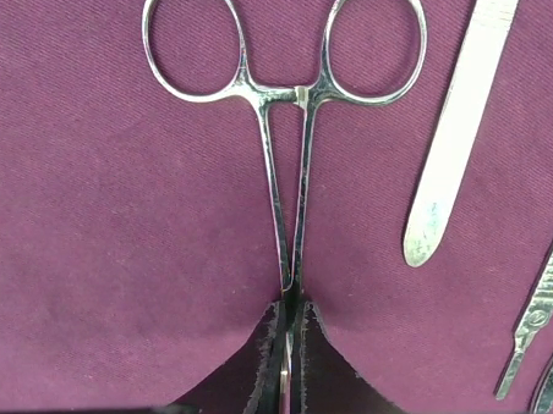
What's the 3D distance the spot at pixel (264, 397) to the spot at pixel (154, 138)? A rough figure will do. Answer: ~7 cm
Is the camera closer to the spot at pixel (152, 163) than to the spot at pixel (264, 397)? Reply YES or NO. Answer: NO
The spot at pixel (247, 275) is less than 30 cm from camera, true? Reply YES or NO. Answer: YES
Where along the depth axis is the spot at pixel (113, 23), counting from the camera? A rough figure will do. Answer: ~11 cm
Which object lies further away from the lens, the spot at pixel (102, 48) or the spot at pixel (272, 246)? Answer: The spot at pixel (272, 246)
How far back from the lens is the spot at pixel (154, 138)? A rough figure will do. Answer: ~12 cm
